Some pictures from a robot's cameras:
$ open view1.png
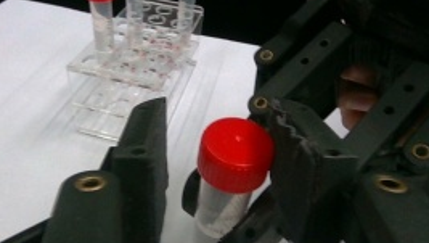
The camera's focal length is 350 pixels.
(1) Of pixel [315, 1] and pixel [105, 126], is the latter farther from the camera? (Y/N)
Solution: Y
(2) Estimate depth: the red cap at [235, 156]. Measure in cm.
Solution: around 9.5 cm
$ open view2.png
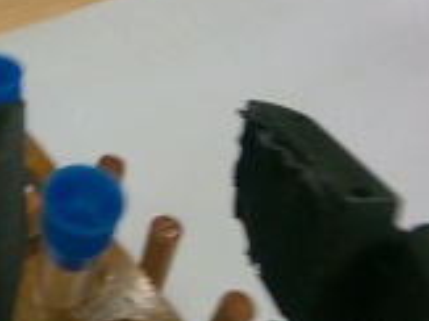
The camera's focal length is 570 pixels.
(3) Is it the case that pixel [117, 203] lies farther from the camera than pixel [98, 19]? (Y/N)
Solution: N
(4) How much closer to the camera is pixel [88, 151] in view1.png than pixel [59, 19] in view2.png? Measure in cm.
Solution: 5.5 cm
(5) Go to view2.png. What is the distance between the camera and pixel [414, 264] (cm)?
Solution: around 7.3 cm
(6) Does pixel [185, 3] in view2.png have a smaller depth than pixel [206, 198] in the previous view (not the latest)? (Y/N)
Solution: N
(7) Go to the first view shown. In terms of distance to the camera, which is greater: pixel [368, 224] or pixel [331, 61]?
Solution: pixel [331, 61]
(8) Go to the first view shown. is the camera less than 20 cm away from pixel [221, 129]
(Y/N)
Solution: Y
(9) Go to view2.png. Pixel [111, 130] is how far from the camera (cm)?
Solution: around 29.7 cm
